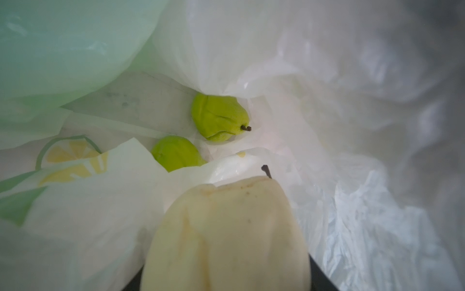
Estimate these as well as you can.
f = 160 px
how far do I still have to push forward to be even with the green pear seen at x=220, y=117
137 mm.
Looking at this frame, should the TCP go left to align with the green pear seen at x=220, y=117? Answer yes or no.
Yes.
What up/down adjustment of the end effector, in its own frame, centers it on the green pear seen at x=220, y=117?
Up: 19 mm.
